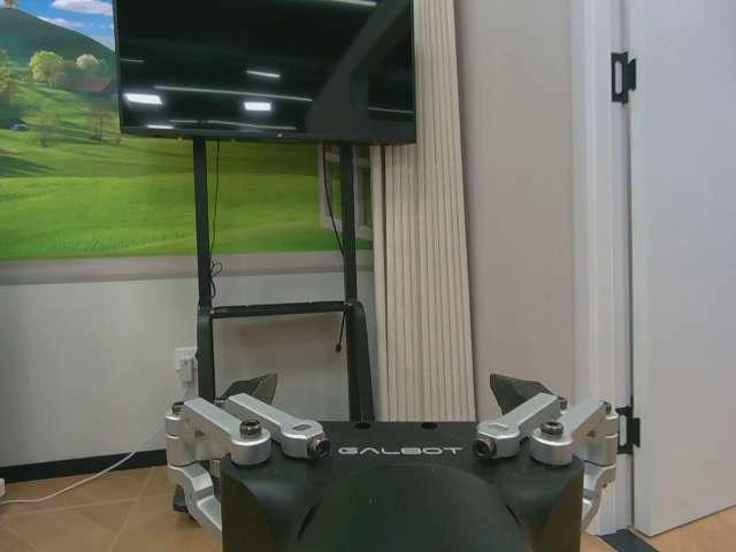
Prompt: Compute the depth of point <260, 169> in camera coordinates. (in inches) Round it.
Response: 66 in

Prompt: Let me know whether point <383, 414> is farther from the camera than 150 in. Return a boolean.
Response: False

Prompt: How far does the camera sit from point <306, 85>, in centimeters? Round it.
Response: 147 cm

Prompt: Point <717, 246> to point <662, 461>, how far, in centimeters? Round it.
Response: 60 cm

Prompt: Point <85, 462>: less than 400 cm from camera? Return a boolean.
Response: True

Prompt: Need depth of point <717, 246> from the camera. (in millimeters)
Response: 1227 mm

